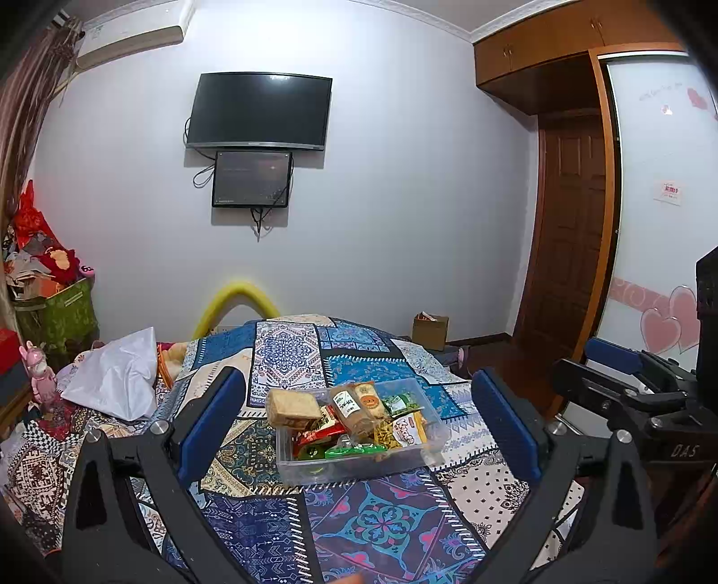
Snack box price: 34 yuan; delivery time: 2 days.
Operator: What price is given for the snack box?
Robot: 34 yuan
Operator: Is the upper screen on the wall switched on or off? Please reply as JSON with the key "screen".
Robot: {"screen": "off"}
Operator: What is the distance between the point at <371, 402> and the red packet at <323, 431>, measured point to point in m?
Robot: 0.1
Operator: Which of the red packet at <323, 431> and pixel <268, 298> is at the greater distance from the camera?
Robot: pixel <268, 298>
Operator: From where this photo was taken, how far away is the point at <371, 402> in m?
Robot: 0.4
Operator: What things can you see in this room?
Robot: There are two wall-mounted screens, an air conditioner, a curtain, a patterned bed cover, a plastic box of food packets, a cardboard box, wooden cupboards and a door.
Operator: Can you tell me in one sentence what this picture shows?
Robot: A bedroom seen from between dark gripper arms, with a clear plastic box of packaged food sitting on a patchwork-patterned bed cover.
